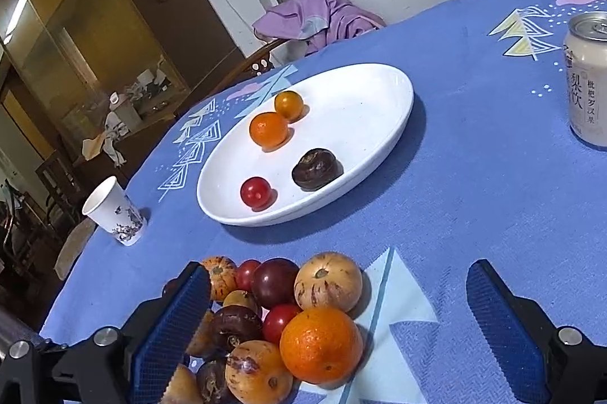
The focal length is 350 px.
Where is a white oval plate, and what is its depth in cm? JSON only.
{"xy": [361, 105], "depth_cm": 40.0}
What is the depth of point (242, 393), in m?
0.164
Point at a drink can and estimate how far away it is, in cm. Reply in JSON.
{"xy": [602, 46], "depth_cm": 16.7}
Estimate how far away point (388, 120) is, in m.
0.348
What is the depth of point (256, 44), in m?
1.515
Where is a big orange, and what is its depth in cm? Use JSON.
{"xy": [320, 343], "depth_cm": 16.6}
